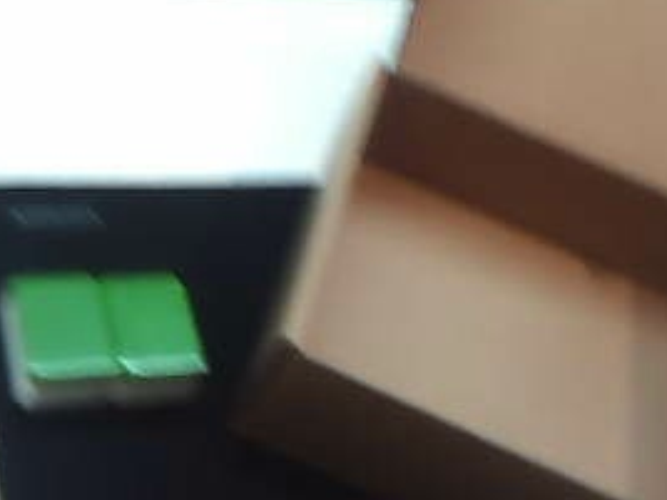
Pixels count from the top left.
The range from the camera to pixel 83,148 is 50 centimeters.
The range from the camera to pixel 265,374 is 41 centimeters.
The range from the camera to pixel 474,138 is 54 centimeters.
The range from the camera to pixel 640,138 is 55 centimeters.
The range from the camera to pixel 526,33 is 55 centimeters.
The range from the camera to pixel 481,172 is 55 centimeters.
